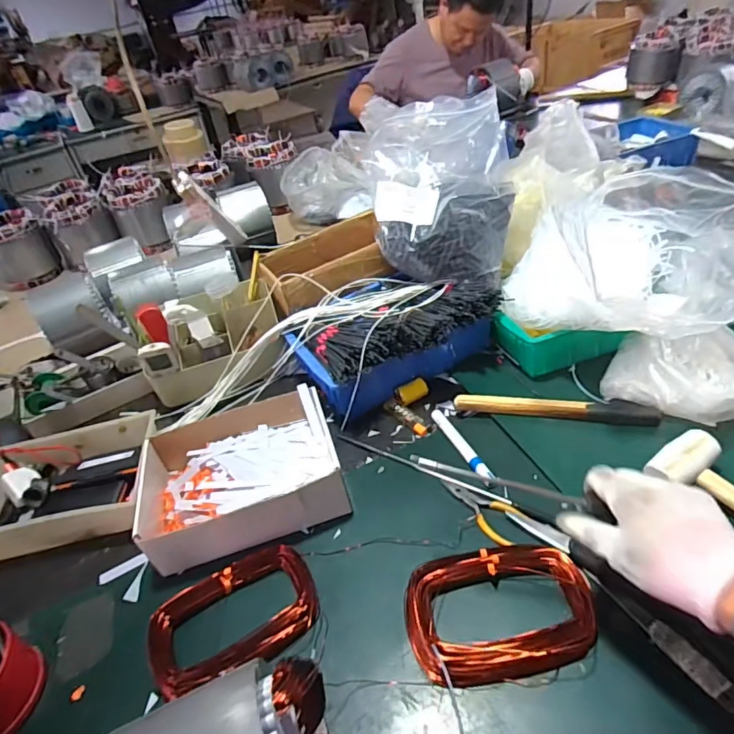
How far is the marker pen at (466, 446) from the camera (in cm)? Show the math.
Edge pixels: (433, 410), (488, 479)
True size across the line of sight ≈ 11.8 cm
Size in the image = √((488 - 433)² + (479 - 410)²) = 88 px
Focal length ≈ 500 px
Distance = focal length × true size / size in the image = 500 × 11.8 / 88 = 67.0 cm
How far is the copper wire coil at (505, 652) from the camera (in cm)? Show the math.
Edge pixels: (405, 619), (597, 619)
True size across the line of sight ≈ 19.1 cm
Size in the image = 597 - 405 = 192 px
Distance = focal length × true size / size in the image = 500 × 19.1 / 192 = 49.7 cm
